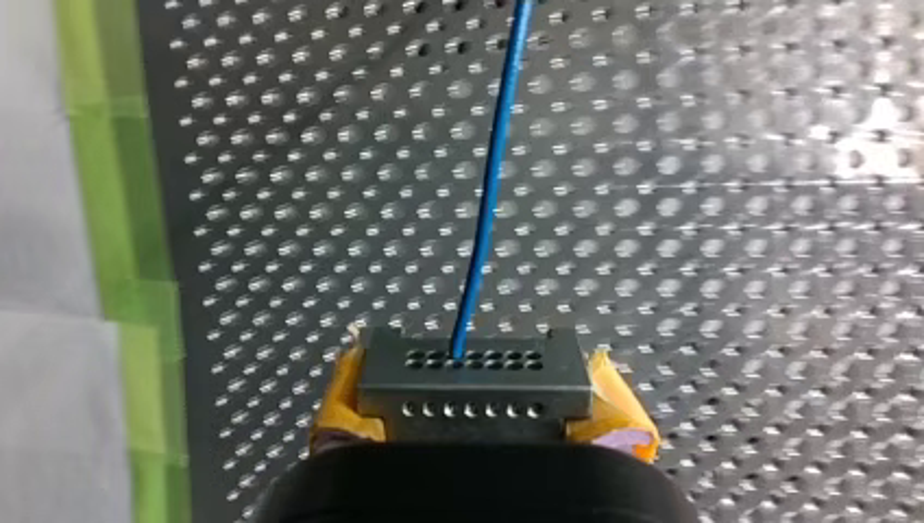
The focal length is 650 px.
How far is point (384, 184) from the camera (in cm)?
34.1
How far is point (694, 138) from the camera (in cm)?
30.9
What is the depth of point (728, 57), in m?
0.300
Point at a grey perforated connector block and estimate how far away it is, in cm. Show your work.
Pixel: (502, 395)
Endpoints: (360, 385), (589, 385)
Size in the image = 589 - 360 = 229 px
Actual size ~ 4.0 cm
Depth = focal length * actual size / size in the image = 650 * 4.0 / 229 = 11.4 cm
